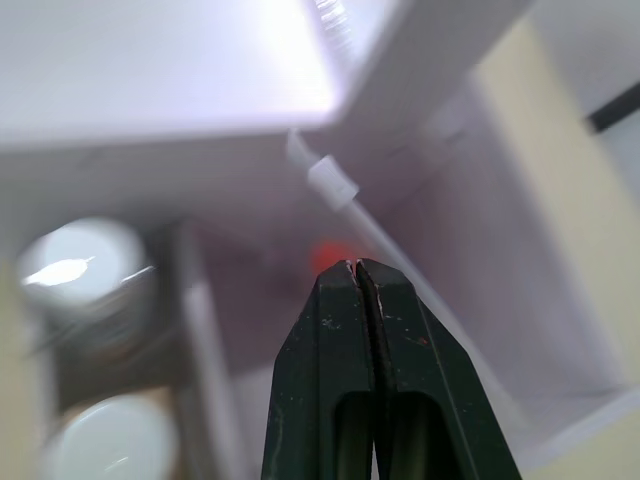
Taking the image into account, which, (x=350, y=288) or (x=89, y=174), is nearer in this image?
(x=350, y=288)

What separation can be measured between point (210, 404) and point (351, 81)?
112 mm

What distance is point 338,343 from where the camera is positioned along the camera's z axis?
0.207 feet

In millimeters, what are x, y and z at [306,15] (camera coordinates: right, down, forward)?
(-6, -87, 155)

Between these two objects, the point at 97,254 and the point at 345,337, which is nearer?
the point at 345,337

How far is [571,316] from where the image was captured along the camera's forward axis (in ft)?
0.432

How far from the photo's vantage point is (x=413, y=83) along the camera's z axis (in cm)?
11.5

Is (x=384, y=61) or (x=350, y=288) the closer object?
(x=350, y=288)

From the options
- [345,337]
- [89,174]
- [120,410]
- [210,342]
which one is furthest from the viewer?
[210,342]

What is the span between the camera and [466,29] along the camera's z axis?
0.327ft

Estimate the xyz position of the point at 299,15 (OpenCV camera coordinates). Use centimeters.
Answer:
(-0.8, -8.7, 15.5)

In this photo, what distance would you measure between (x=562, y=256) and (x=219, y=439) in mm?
130

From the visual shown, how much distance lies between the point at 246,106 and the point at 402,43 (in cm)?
5.0

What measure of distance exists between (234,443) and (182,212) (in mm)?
81

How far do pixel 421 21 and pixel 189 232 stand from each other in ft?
0.351

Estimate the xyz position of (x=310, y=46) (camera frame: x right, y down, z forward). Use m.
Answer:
(-0.004, -0.072, 0.148)

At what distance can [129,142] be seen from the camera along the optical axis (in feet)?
0.344

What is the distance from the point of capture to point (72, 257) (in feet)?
0.316

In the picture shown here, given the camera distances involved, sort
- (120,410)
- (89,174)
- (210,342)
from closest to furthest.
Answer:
(120,410)
(89,174)
(210,342)

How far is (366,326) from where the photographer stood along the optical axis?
0.223 feet

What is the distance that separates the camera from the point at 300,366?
0.061 metres

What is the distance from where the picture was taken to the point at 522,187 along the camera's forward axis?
5.49 inches

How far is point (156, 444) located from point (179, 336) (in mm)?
60
